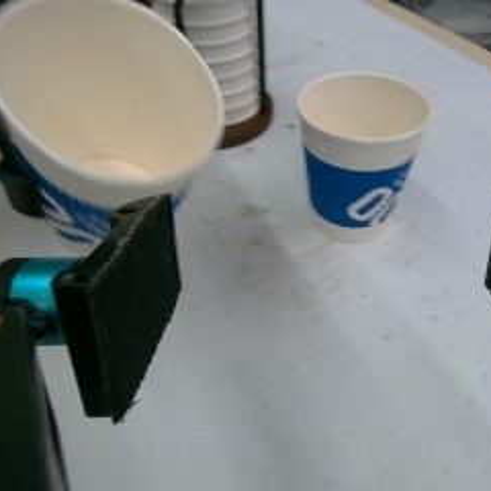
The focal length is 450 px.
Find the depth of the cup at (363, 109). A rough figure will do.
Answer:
Around 30 centimetres
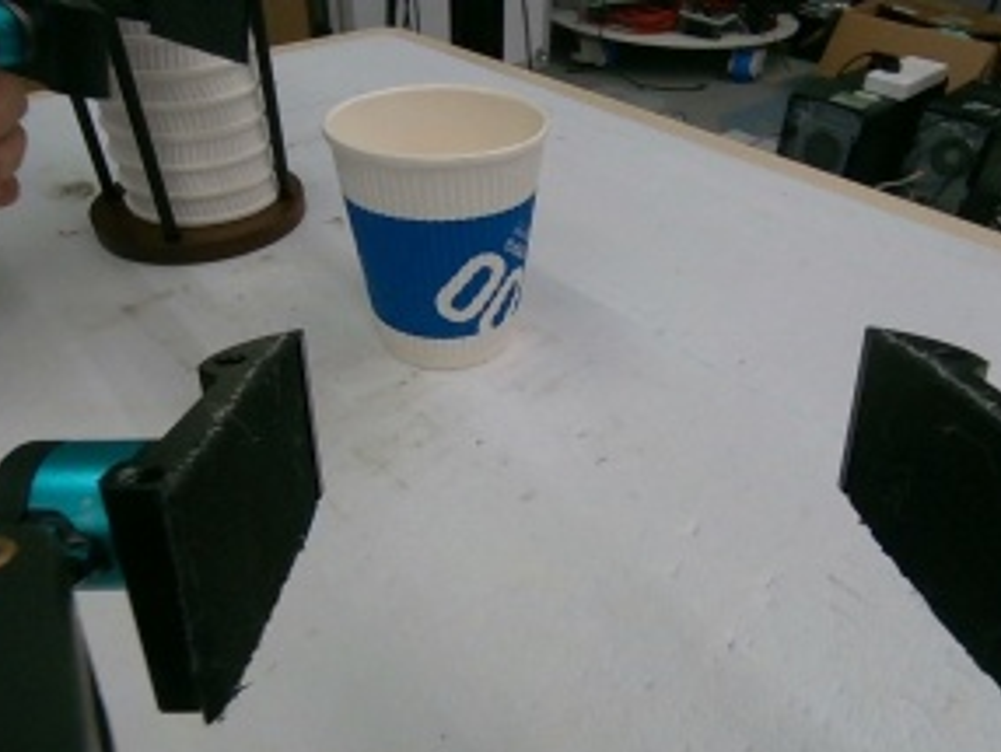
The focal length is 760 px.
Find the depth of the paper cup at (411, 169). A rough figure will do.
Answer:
Around 25 centimetres
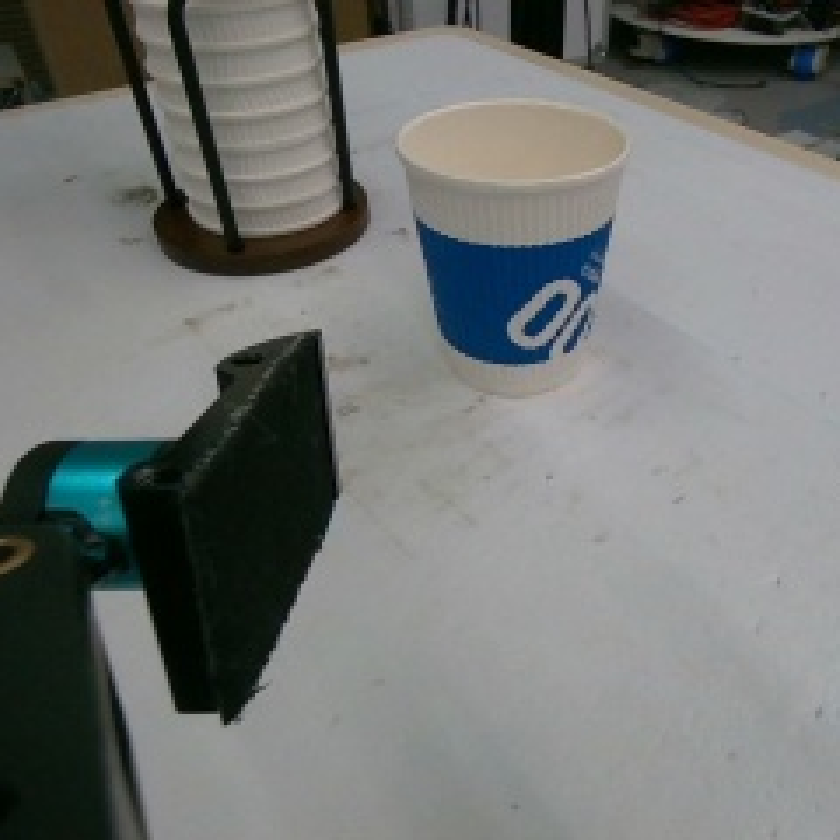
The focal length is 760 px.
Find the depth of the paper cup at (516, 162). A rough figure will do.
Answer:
Around 30 centimetres
